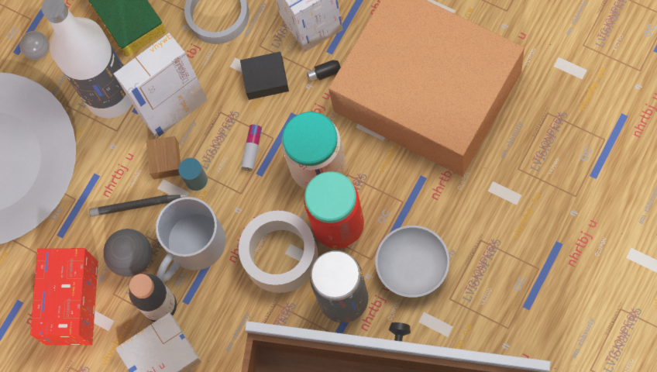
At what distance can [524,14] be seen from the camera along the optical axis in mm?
1983

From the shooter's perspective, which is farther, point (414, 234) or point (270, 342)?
point (414, 234)

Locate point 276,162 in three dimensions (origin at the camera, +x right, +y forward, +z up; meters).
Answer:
(-0.075, 1.948, 0.034)

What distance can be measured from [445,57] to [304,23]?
20.4cm

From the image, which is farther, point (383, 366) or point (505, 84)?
point (505, 84)

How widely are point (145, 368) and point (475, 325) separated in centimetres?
45.1

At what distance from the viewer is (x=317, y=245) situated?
1906 mm

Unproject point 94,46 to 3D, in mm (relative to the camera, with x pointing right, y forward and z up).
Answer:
(-309, 1805, 184)

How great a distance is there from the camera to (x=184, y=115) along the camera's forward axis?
1973 mm

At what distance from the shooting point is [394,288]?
6.096ft

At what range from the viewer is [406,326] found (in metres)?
1.70

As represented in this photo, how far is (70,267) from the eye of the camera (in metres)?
1.85

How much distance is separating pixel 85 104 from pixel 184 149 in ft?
0.52

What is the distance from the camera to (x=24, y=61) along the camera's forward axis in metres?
2.03

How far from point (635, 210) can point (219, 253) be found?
0.58 meters

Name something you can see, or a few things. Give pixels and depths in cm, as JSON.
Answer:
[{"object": "box", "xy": [161, 85], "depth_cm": 184.9}]

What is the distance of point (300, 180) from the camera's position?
189.6cm

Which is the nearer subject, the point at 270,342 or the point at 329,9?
the point at 270,342
